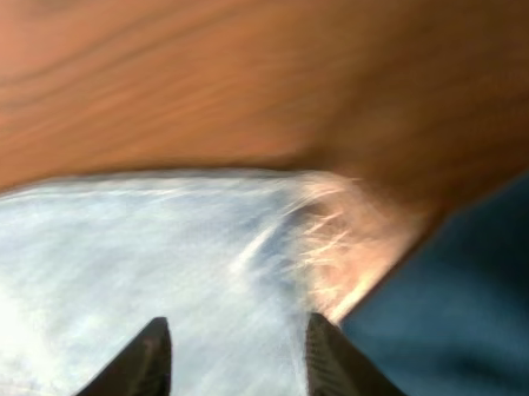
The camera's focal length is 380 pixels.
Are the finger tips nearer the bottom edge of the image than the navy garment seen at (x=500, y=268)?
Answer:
yes
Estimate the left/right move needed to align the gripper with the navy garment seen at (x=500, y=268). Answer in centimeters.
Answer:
right by 6.9
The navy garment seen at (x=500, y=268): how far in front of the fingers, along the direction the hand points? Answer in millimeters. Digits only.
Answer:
12
